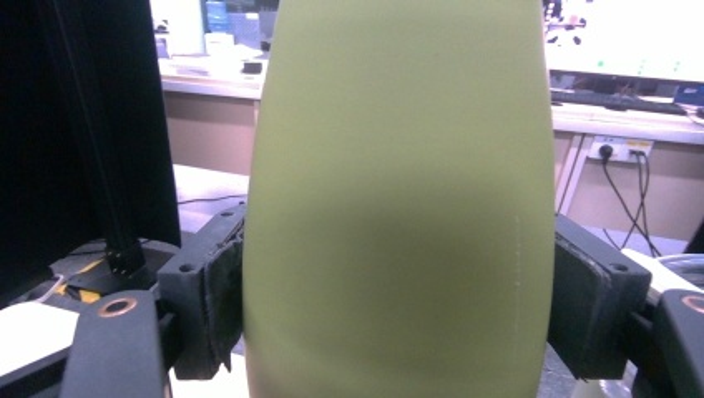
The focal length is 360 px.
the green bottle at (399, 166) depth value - 57 mm
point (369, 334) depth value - 61 mm
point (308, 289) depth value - 62 mm
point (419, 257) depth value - 58 mm
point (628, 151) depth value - 1176 mm
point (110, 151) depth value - 1230 mm
